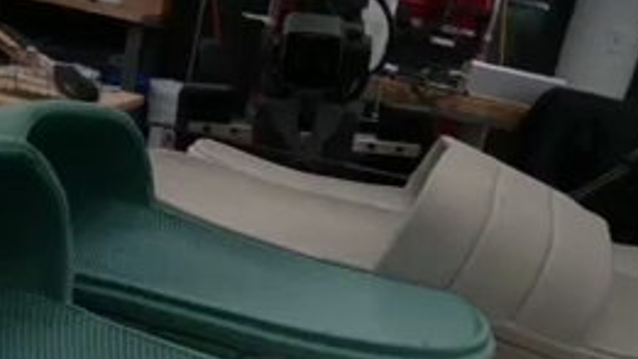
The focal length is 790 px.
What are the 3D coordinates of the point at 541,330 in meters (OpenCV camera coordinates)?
(0.078, 0.054, 0.285)

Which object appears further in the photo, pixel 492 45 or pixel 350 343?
pixel 492 45

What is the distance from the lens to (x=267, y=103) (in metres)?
0.576

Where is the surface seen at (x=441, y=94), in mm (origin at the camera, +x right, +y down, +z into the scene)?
(353, -246, 2441)

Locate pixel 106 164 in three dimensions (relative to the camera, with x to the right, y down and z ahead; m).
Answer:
(-0.076, -0.005, 0.279)

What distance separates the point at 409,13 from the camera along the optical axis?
368.4 centimetres

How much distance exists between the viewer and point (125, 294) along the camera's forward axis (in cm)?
22.4

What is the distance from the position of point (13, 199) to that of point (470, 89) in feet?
7.589

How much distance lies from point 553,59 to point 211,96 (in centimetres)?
476.6

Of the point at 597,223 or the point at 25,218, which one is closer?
the point at 25,218

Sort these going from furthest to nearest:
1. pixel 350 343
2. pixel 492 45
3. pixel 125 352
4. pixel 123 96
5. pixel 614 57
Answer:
pixel 614 57 → pixel 492 45 → pixel 123 96 → pixel 350 343 → pixel 125 352

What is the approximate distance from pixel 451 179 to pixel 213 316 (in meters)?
0.134

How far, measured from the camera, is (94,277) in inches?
8.92

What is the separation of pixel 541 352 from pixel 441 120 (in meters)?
2.282

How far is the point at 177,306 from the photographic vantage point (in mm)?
222

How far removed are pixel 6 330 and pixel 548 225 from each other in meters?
0.215

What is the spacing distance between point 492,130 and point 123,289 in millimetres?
2344

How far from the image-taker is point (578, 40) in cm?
508.4

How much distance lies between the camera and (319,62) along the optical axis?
587 millimetres

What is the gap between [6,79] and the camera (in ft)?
6.985

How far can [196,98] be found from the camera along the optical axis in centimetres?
59.6

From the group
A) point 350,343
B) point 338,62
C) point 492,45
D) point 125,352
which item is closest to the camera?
point 125,352

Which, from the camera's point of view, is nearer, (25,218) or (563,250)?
(25,218)
